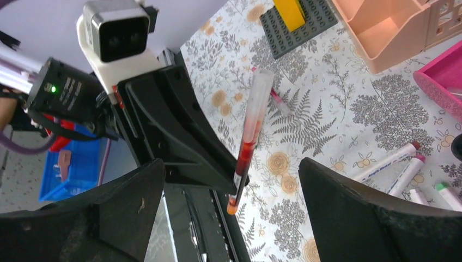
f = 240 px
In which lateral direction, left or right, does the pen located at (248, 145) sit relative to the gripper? right
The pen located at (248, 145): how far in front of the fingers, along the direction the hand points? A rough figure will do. 9 millimeters
